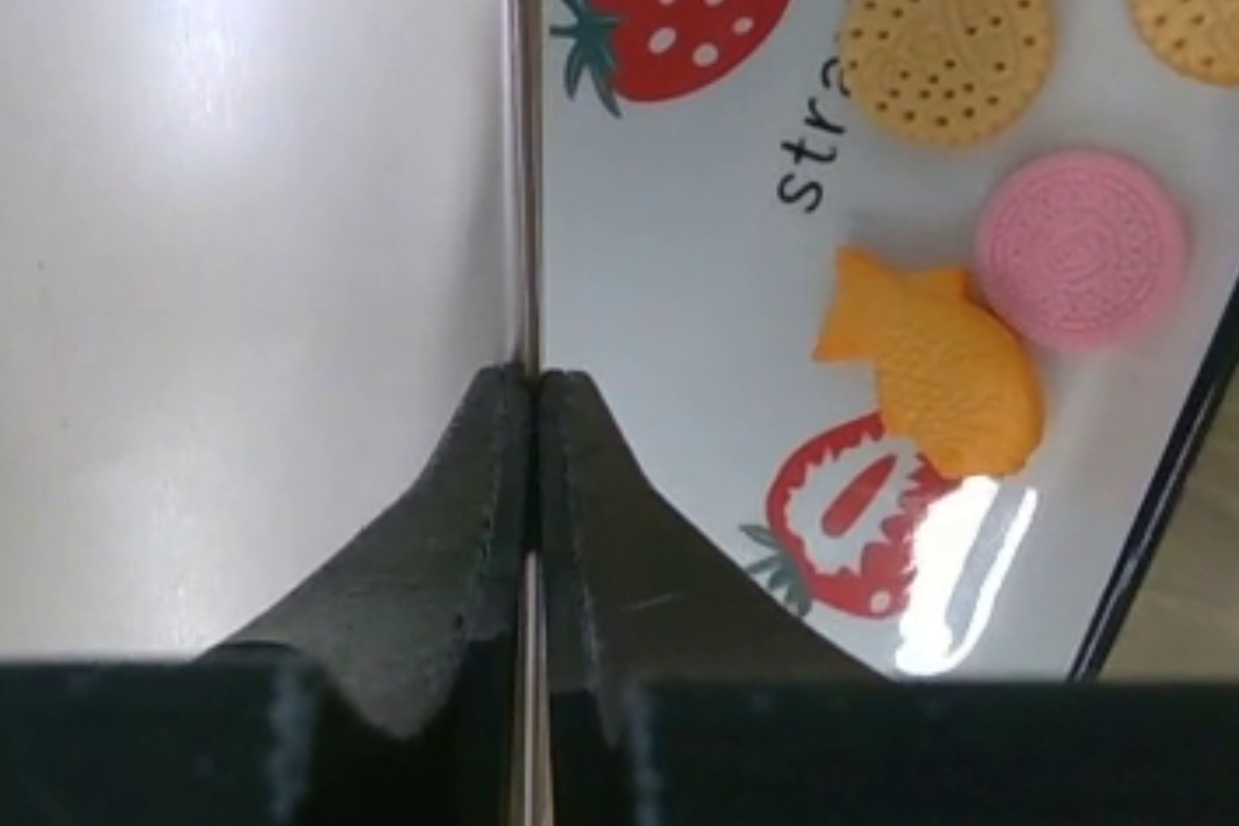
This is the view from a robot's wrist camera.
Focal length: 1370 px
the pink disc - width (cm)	4.3
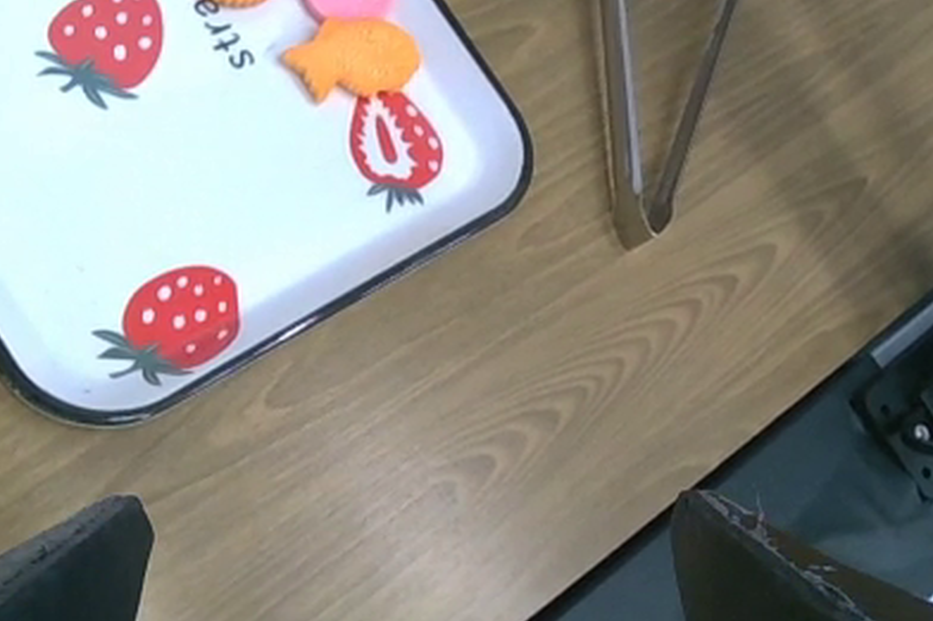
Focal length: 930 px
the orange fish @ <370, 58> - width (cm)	3.4
